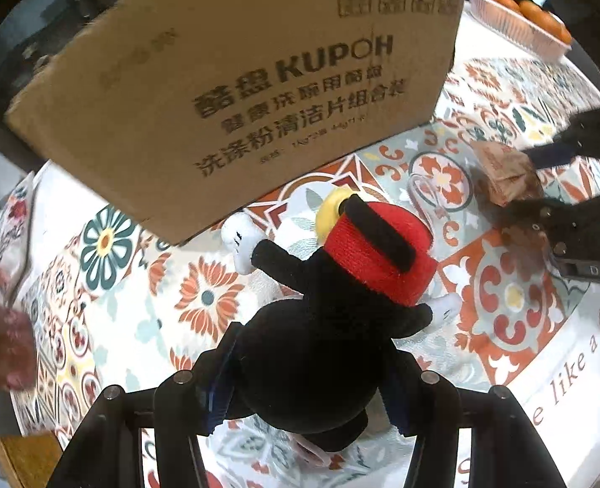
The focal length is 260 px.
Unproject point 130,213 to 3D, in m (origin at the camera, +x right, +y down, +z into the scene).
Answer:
(-0.095, -0.018, 0.122)

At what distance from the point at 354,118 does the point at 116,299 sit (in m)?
0.225

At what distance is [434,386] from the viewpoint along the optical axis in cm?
6.5

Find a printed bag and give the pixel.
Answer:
[11,228]

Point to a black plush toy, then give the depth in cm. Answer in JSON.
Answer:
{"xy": [375, 258], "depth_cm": 7.5}

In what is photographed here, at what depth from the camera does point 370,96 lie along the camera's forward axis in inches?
5.18

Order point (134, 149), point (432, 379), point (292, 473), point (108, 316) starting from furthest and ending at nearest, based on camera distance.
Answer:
point (108, 316)
point (292, 473)
point (134, 149)
point (432, 379)

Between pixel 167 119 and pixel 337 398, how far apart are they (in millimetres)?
130

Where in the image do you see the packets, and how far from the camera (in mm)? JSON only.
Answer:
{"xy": [506, 174], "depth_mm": 117}

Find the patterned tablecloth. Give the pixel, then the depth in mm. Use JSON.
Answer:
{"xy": [208, 295], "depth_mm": 161}

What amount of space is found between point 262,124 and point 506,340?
19.6cm

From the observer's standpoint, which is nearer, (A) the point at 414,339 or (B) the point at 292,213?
(A) the point at 414,339

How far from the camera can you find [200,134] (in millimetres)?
106

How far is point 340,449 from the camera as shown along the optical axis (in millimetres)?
101

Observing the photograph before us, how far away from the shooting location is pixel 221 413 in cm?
7.1

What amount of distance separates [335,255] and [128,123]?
97 millimetres

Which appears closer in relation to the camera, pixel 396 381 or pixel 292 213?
pixel 396 381

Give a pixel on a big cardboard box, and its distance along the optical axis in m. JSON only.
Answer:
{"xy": [246, 82], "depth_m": 0.093}

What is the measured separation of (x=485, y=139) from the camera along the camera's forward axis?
0.573 feet

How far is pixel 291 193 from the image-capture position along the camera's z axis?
177 millimetres

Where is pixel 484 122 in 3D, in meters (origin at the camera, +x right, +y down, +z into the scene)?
(0.175, -0.121, 0.181)

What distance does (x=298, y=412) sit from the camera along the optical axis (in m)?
0.081
